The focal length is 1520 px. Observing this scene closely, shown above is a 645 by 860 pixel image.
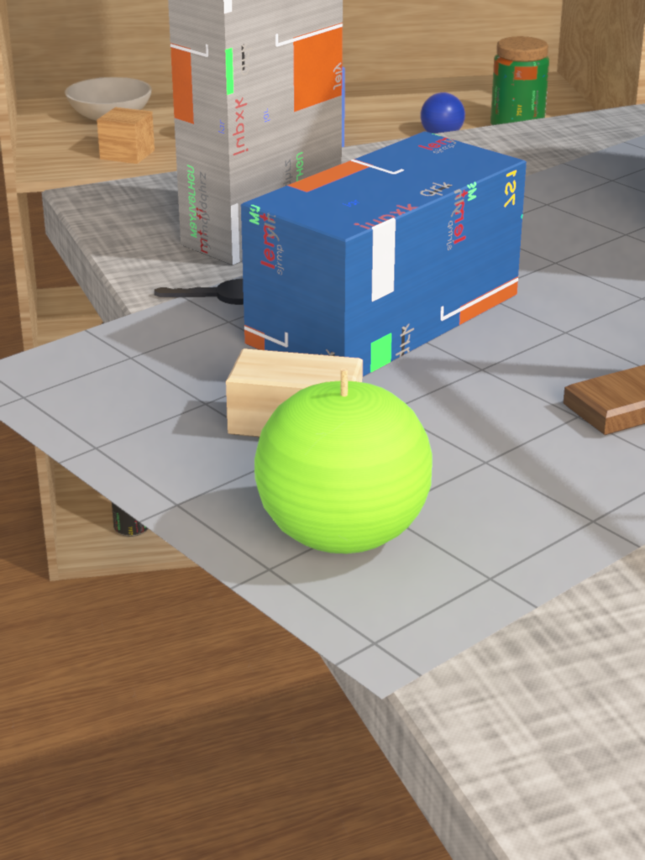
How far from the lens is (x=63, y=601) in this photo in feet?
6.748

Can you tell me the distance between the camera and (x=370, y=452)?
53.1cm

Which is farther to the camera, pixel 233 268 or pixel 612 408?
pixel 233 268

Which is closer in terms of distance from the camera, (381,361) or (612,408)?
(612,408)

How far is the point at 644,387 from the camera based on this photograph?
25.65 inches

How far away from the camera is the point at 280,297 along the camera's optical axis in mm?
682

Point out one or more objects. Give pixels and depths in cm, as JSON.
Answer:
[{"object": "box", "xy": [382, 250], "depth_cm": 66.2}]

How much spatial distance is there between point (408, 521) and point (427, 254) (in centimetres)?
17.9

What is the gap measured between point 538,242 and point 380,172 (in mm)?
141

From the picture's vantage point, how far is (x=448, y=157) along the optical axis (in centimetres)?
72.6

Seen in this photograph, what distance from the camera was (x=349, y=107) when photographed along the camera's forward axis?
204.8 centimetres

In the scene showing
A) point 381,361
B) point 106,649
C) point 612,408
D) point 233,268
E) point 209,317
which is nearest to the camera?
point 612,408

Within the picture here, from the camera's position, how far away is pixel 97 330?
28.55 inches

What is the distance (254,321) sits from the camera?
2.300 ft

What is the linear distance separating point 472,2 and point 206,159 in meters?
2.965

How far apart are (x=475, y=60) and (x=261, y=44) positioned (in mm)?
3009

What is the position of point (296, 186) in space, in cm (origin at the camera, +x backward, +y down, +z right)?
(-69.4, -11.1, -1.2)

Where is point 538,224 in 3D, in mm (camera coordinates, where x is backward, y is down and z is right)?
(-837, -113, 119)
